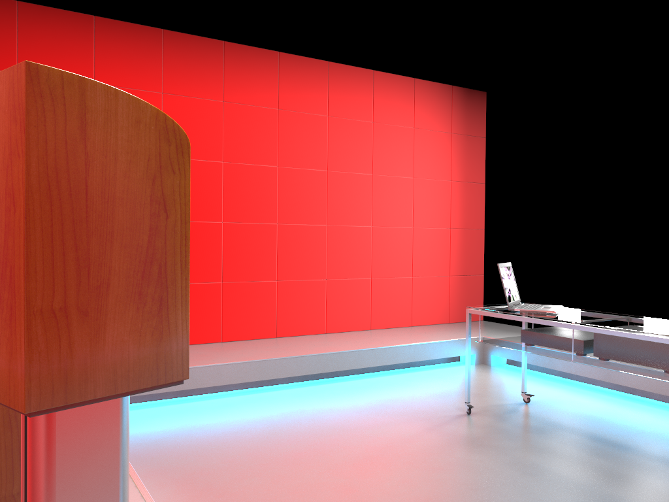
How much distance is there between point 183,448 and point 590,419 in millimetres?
2475

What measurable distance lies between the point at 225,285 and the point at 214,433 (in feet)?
5.63

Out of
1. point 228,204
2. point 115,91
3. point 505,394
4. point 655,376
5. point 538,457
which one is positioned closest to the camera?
point 115,91

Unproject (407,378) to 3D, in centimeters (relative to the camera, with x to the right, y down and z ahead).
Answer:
(59, 103, 470)

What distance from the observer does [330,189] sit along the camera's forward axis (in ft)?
17.5

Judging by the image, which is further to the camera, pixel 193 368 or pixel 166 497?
pixel 193 368

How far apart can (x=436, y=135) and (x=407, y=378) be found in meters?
2.61

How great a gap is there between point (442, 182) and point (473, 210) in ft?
1.70

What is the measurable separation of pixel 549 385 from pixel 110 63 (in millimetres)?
4148

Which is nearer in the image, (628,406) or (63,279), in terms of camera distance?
(63,279)

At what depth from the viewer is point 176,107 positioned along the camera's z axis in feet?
15.1

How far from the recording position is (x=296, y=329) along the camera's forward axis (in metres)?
5.18

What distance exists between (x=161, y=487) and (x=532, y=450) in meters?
1.88

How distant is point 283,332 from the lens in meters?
5.12

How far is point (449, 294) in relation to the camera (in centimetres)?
610

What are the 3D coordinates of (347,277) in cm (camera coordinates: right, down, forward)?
(13, 25, 545)

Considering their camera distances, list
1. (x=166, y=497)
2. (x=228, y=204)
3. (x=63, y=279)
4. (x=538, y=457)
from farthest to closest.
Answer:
(x=228, y=204)
(x=538, y=457)
(x=166, y=497)
(x=63, y=279)

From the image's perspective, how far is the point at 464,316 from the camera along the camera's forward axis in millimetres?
6220

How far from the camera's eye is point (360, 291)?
5.52 metres

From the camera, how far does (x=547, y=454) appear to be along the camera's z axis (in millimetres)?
3019

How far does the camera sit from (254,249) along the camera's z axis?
496cm

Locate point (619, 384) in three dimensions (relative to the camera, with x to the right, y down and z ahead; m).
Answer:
(2.13, 1.00, 4.34)

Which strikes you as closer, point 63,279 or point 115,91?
point 63,279
